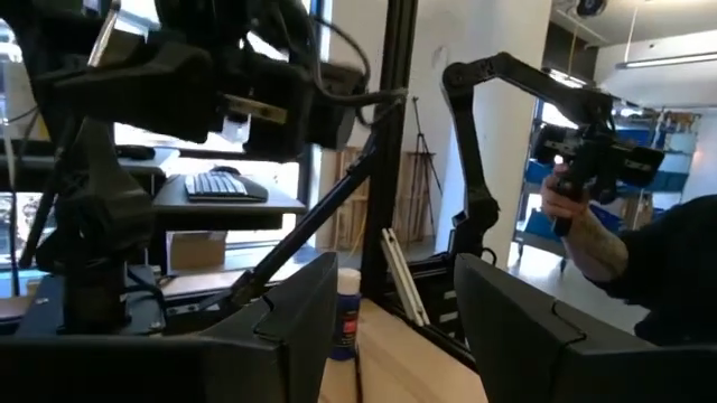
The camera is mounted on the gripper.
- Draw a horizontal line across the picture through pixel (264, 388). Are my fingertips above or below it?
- above
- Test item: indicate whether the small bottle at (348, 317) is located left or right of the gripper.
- left
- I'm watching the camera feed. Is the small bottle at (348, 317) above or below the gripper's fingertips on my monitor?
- below
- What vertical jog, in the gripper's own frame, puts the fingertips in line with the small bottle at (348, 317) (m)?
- down 0.193 meters
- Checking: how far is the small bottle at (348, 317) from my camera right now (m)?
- 0.393 meters
